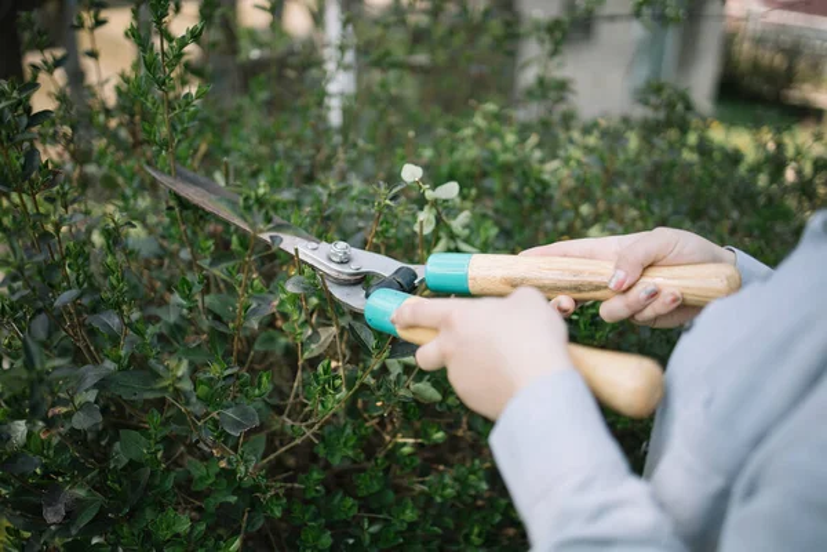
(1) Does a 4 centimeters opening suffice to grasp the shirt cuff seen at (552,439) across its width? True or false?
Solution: False.
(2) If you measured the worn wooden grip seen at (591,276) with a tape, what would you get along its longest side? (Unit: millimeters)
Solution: 220
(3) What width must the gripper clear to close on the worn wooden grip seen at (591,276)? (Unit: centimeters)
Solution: 3
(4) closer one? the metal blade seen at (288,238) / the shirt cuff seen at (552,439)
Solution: shirt cuff
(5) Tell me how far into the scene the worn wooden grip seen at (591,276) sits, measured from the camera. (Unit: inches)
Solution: 37
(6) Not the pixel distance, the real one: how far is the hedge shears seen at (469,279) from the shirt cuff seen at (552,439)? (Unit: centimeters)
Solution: 22
